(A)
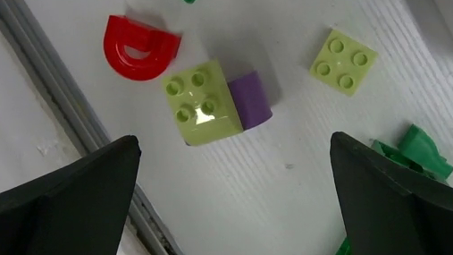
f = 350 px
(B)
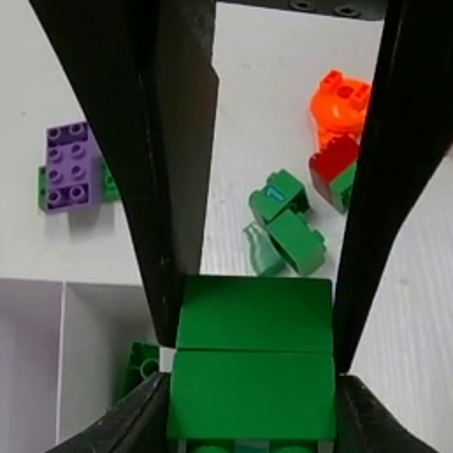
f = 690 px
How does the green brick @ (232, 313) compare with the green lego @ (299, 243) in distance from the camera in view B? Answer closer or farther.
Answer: closer
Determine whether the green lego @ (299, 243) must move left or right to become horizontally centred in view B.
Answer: left
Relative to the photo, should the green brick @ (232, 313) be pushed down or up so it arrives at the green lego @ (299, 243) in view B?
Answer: up
